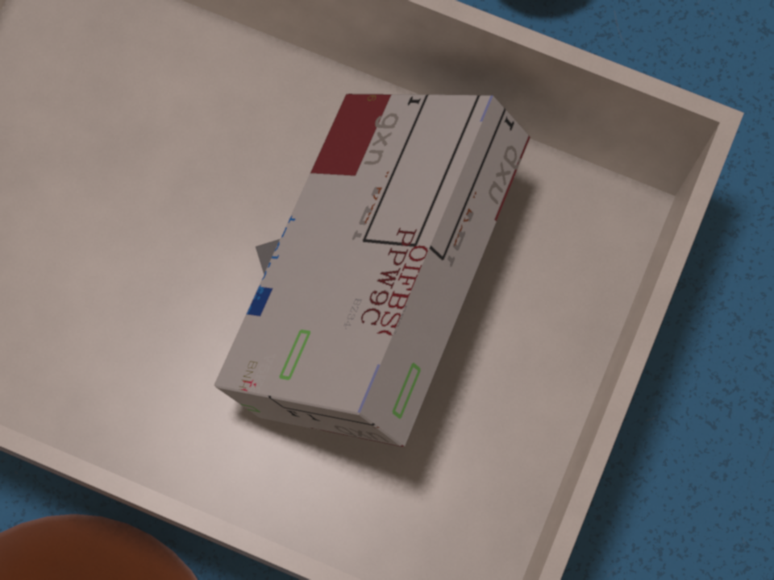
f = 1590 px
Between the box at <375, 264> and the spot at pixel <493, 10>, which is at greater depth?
spot at pixel <493, 10>
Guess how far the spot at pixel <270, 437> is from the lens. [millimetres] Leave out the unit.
787
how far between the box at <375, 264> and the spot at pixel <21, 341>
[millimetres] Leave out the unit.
200
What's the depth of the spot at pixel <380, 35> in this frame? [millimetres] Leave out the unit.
768
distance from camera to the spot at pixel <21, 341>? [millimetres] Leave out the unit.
798
